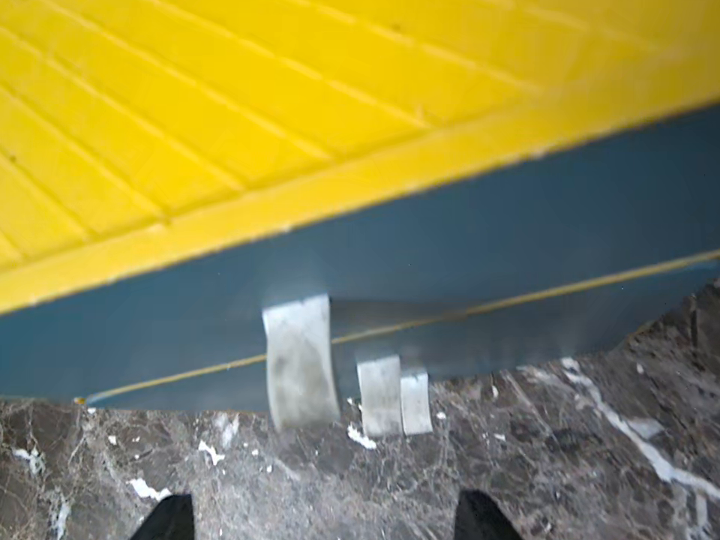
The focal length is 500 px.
- Report the depth value at the spot at pixel (607, 47). (in inches) Format: JSON
- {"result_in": 2.5}
- What distance is the spot at pixel (289, 397) from the camera at? (in inches) Format: JSON
- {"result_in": 3.6}
- Which of the spot at pixel (299, 241) and the spot at pixel (360, 467) is at the greater distance from the camera? Format: JSON
- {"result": "spot at pixel (360, 467)"}
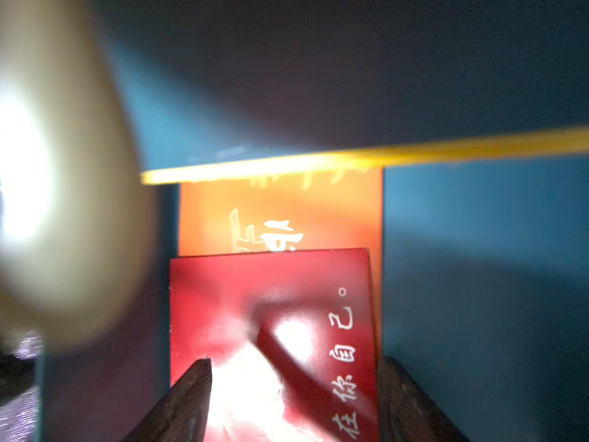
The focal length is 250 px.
- Report the depth value at the spot at pixel (292, 244). (in inches) Format: JSON
- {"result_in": 4.2}
- What distance is the spot at pixel (354, 276) from the camera at? (in inches) Format: JSON
- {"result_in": 3.9}
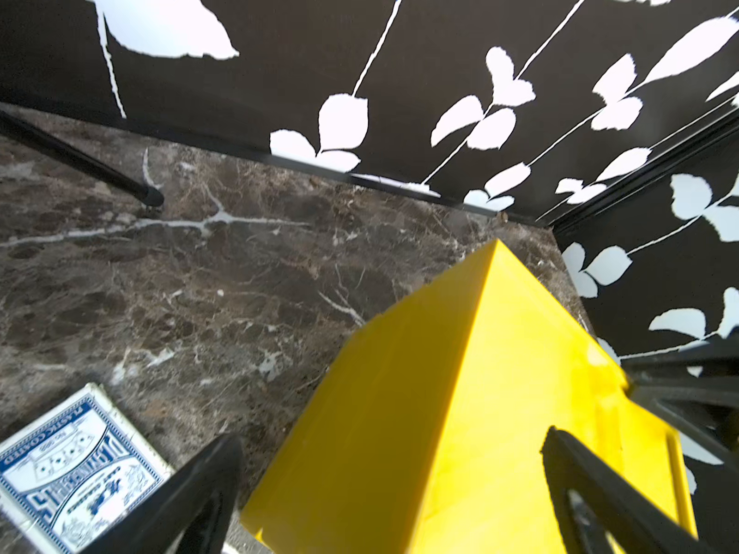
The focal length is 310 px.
- Report the depth value at the spot at pixel (304, 195). (in inches) Format: JSON
- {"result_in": 16.8}
- What distance is the spot at pixel (536, 454) from the camera at? (in inches) Format: JSON
- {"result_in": 5.8}
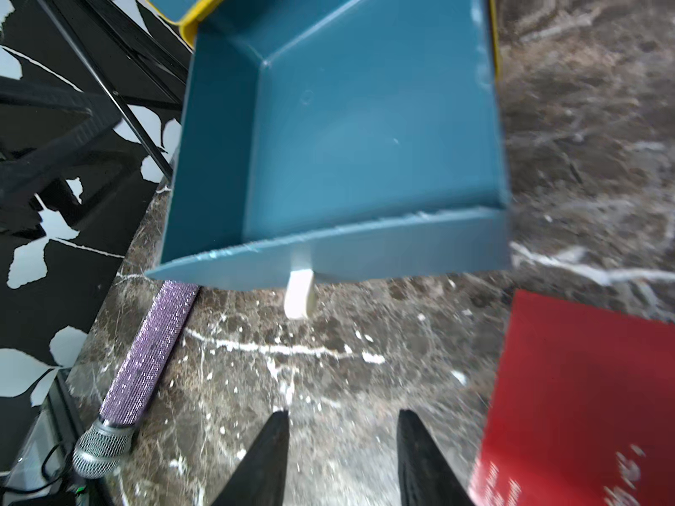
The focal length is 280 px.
- Report the depth value at the spot at pixel (409, 413). (in inches) Format: JSON
- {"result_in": 3.4}
- What distance is the spot at pixel (378, 28) from the camera at? (in inches) Format: JSON
- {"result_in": 7.0}
